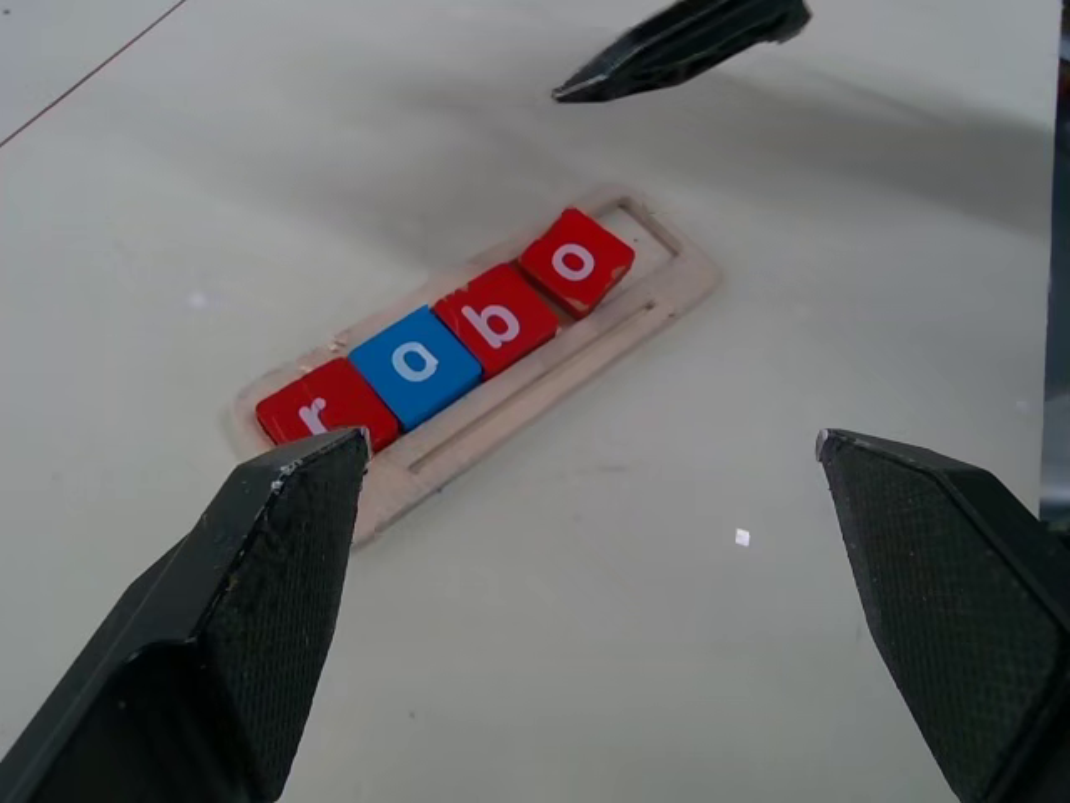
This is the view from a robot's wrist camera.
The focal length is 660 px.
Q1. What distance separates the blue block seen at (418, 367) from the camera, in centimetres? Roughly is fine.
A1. The depth is 19 cm.

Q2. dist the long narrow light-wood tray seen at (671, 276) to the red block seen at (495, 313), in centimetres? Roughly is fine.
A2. Close to 7 cm.

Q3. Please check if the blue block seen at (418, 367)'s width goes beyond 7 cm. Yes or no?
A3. No

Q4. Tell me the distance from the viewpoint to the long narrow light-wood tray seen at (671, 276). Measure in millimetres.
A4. That's 229 mm.

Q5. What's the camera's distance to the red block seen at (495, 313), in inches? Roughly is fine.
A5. About 8 in.

